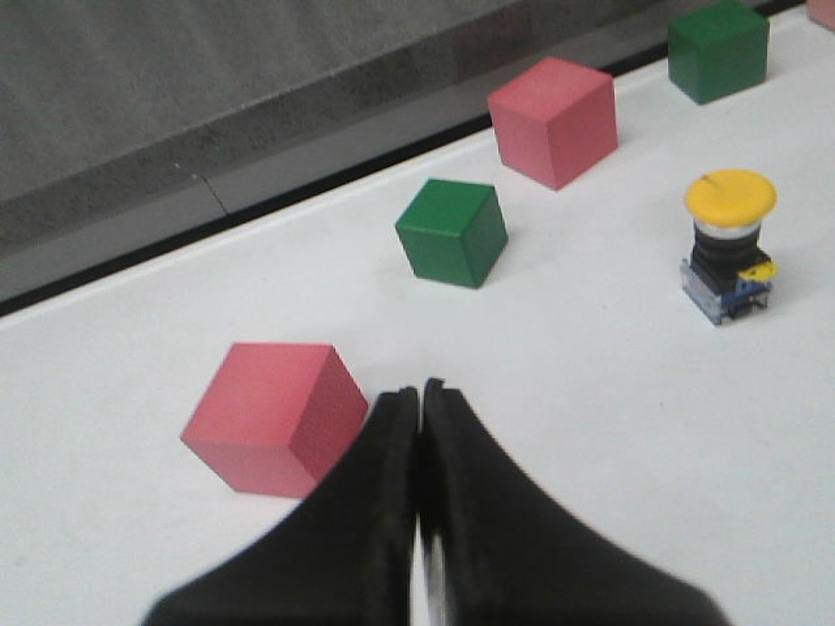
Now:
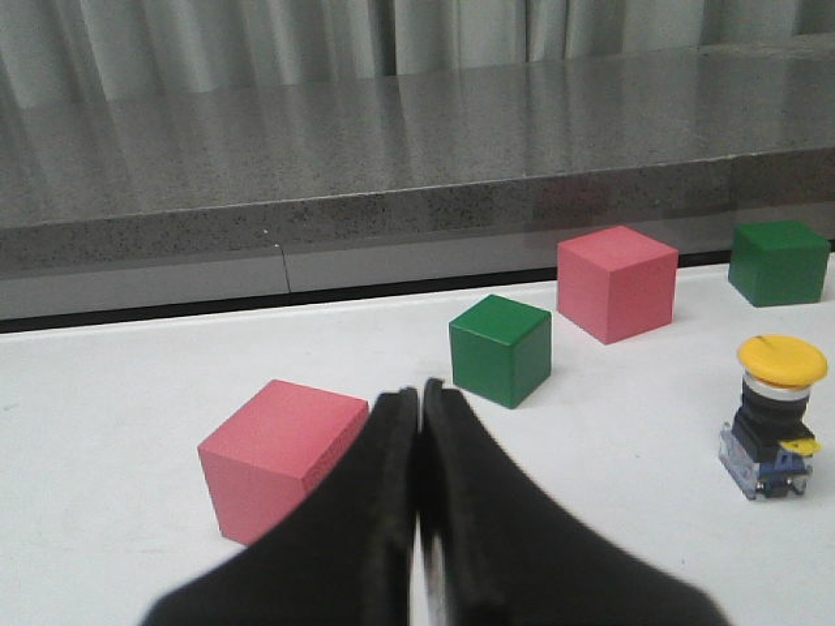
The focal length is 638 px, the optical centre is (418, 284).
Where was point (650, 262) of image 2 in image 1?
[584, 98]
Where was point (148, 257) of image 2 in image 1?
[68, 225]
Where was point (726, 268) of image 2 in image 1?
[665, 65]
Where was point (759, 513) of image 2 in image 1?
[728, 337]
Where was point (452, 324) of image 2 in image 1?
[397, 225]
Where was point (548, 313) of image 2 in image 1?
[492, 187]
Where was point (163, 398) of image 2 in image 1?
[139, 367]
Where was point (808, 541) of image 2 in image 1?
[776, 358]
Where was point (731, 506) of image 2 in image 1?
[700, 337]
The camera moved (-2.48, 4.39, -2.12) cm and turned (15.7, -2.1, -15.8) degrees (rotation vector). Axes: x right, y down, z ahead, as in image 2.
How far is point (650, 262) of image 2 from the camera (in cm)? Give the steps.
Same point in image 1: (584, 98)
Lens distortion: small
With the camera's turn undone = (584, 98) rotated by (-15.7, 2.1, 15.8) degrees = (624, 328)
Parallax in y = 328 - 262 = 66 px
Pixels from centre = 328 - 284 = 44 px
Depth = (focal length · move down - pixels from centre · move ahead) / parallax = (638 · 4.39 - 44 · (-2.12)) / 66 = (2800.82 - (-93.28)) / 66 = 2894.1 / 66 = 43.9 cm
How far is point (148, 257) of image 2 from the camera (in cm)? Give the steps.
Same point in image 1: (68, 225)
Lens distortion: small
With the camera's turn undone = (68, 225) rotated by (-15.7, 2.1, 15.8) degrees = (105, 310)
Parallax in y = 310 - 257 = 53 px
Pixels from centre = 310 - 284 = 26 px
Depth = (focal length · move down - pixels from centre · move ahead) / parallax = (638 · 4.39 - 26 · (-2.12)) / 53 = (2800.82 - (-55.12)) / 53 = 2855.94 / 53 = 53.9 cm
